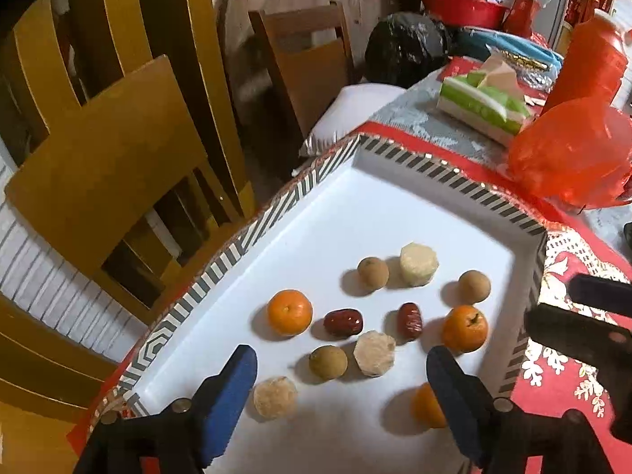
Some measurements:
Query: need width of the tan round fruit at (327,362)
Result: The tan round fruit at (327,362): about 0.025m.
